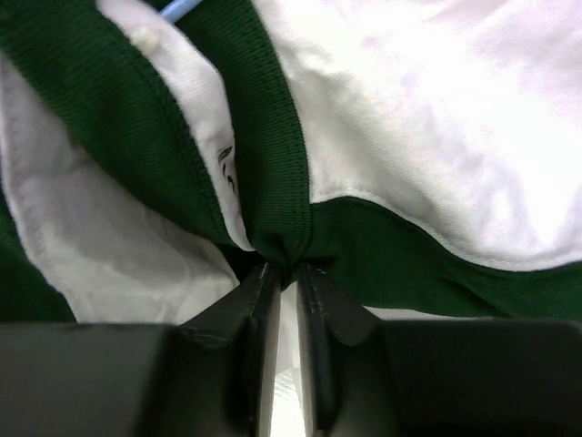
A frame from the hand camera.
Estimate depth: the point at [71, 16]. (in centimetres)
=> 7.6 centimetres
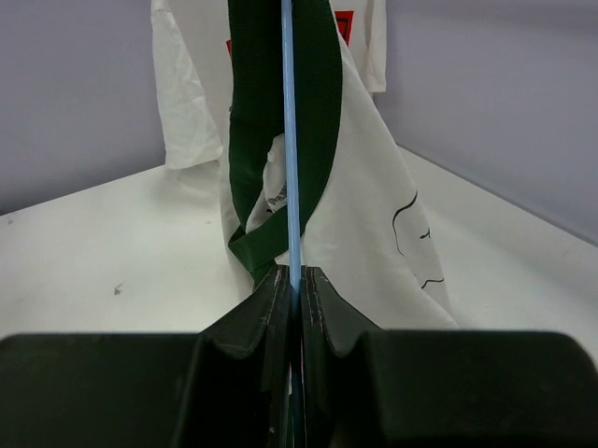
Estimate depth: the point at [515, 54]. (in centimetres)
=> 52.7 centimetres
